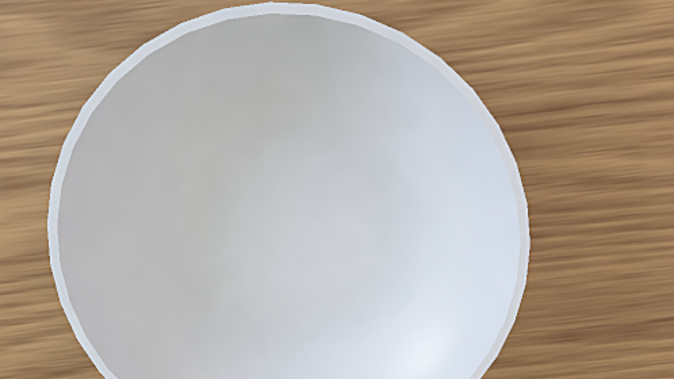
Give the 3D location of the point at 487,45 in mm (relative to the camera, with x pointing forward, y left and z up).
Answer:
(191, -52, 49)

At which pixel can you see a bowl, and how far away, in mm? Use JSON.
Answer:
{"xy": [287, 222], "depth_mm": 203}

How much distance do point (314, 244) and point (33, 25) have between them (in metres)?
0.12

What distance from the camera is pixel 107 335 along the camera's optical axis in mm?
190

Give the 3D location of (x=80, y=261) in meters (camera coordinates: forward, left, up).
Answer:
(0.186, 0.082, -0.023)

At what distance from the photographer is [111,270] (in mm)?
194

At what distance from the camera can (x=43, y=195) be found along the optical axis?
0.689 feet

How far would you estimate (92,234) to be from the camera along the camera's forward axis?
188 millimetres

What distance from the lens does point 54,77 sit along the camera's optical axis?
0.20 meters

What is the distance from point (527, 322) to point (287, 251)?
94 millimetres

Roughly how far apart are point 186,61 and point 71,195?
54 millimetres

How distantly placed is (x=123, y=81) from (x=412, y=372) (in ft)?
0.44

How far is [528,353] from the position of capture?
0.21m

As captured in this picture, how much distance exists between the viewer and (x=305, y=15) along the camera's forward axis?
161 mm

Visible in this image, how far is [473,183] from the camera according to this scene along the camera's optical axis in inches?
7.15

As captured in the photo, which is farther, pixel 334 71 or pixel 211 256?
pixel 211 256
